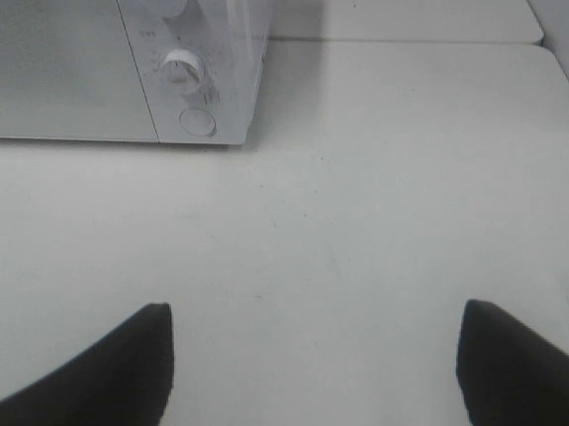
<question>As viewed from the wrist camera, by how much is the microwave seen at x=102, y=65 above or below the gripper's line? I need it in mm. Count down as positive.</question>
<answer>-32</answer>
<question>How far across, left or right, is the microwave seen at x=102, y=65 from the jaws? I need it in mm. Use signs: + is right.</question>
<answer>-193</answer>
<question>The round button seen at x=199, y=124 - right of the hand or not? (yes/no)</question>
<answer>No</answer>
